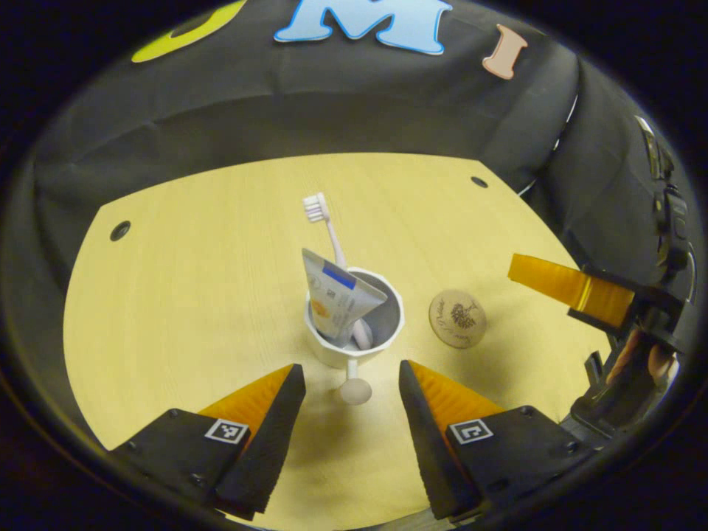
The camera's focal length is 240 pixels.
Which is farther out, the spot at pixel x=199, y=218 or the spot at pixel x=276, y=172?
That would be the spot at pixel x=276, y=172.
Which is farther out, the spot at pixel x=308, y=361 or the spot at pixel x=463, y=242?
That would be the spot at pixel x=463, y=242.
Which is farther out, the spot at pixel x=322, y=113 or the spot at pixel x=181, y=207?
That would be the spot at pixel x=322, y=113.
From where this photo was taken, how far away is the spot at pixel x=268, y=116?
Close to 41.5 cm.
